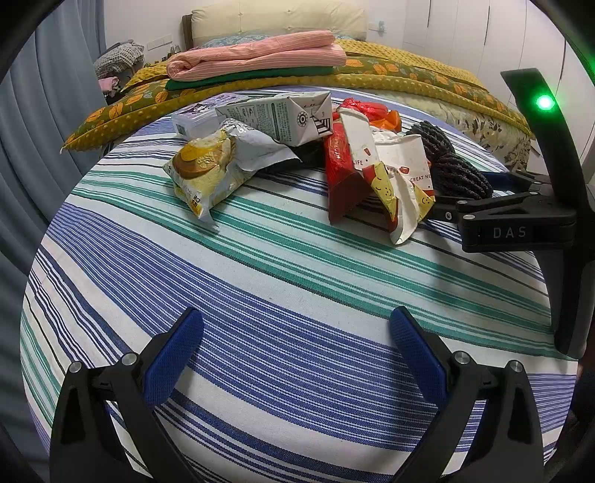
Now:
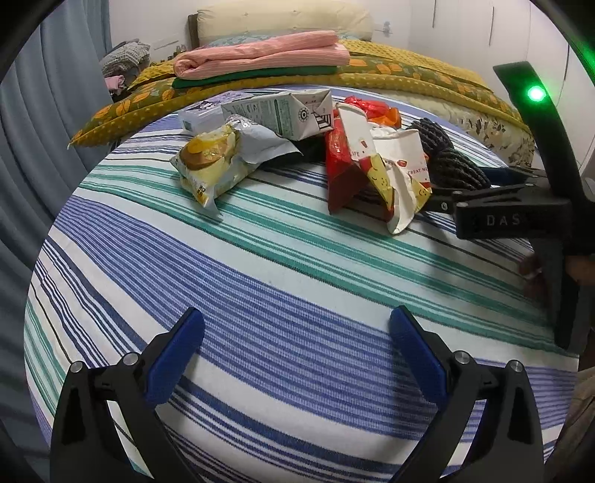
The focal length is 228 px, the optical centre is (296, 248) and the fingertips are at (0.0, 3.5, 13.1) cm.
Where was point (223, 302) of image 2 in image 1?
[221, 319]
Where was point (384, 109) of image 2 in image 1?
[384, 112]
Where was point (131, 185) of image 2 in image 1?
[123, 192]
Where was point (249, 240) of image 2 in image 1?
[247, 253]
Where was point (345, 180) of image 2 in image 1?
[346, 188]
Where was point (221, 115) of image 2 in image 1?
[216, 118]
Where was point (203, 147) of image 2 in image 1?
[197, 154]
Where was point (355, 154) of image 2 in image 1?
[358, 163]
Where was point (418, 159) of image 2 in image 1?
[420, 166]
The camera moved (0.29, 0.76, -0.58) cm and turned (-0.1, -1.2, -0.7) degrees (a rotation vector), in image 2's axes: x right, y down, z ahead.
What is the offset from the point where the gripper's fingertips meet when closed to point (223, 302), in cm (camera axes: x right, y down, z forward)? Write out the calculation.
Match in image 1: (221, 319)
Lens distortion: too large to triangulate
Depth by eye ≈ 11.9 cm
Right of the camera ≈ -4.1 cm
Down from the camera ≈ 3.0 cm
From the fingertips = (right, down, depth) - fingertips = (-4.1, 3.0, 11.9) - (0.0, 3.5, 13.1) = (-4.1, -0.5, -1.2) cm
Would closing now pinch that exact spot? maybe
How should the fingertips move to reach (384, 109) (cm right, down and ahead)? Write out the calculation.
Match in image 1: (384, 112)
Lens distortion: too large to triangulate
Depth by eye ≈ 22.9 cm
Right of the camera ≈ 10.9 cm
Down from the camera ≈ -17.3 cm
From the fingertips = (right, down, depth) - fingertips = (10.9, -17.3, 22.9) - (0.0, 3.5, 13.1) = (10.9, -20.8, 9.8) cm
Would closing now pinch that exact spot? no
